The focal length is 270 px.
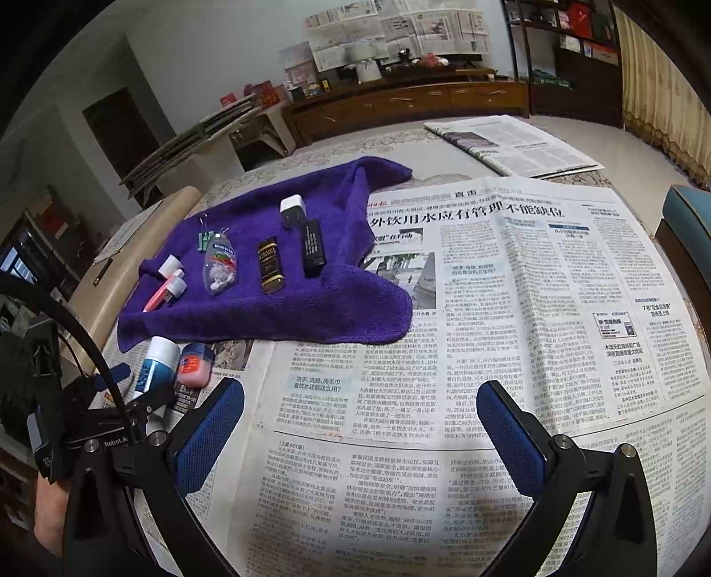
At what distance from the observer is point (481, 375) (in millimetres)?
154

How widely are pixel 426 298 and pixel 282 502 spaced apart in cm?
17.4

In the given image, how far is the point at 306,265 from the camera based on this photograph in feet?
0.785

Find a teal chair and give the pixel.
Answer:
(689, 222)

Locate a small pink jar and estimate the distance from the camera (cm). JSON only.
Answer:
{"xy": [193, 364], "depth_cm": 20.1}

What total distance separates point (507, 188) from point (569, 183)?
0.323 feet

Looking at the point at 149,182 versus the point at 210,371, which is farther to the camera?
the point at 149,182

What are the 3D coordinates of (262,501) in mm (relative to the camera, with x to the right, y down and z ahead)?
(-64, 129, 136)

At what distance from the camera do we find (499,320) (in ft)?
0.562

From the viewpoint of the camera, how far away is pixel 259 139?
175.6cm

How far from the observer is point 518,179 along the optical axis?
252 mm

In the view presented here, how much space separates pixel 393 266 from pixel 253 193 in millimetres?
248

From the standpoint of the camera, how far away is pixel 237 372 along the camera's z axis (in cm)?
20.6

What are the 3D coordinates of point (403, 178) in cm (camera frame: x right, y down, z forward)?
(5.3, -15.4, 31.1)

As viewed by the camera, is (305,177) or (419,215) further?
(305,177)

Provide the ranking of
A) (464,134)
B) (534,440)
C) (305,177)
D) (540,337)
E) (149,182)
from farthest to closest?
1. (149,182)
2. (464,134)
3. (305,177)
4. (540,337)
5. (534,440)

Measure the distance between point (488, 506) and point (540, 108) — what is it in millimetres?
2404

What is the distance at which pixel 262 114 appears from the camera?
1.575 metres

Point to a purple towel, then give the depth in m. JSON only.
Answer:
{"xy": [311, 306], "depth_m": 0.184}

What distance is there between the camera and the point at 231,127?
118.4 centimetres
